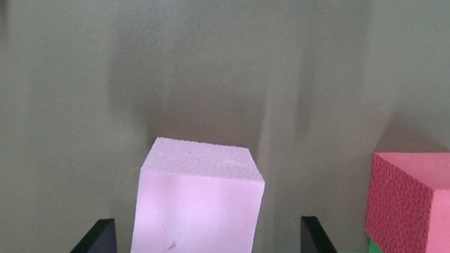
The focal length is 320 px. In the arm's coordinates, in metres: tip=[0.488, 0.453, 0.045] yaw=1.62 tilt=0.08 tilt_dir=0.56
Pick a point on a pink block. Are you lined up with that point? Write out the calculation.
Pink block: at (196, 216)
Where the gripper would land: (208, 222)
Error right in the image ≈ -0.004 m
Error up in the image ≈ 0.017 m
Image right, in the arm's axes = (cos(yaw), sin(yaw)) = (cos(1.62), sin(1.62)) = (-0.049, 0.999)
Image up, in the arm's axes = (-sin(yaw), cos(yaw)) = (-0.999, -0.049)
Move = error right · image right + error up · image up = -0.004 · (-0.049, 0.999) + 0.017 · (-0.999, -0.049) = (-0.017, -0.005) m
Target = tip + move = (0.488, 0.453) + (-0.017, -0.005) = (0.471, 0.448) m
Distance to move = √((-0.017)² + (-0.005)²) = 0.018 m
Lined up (within 0.02 m)? 0.018 < 0.02, so yes
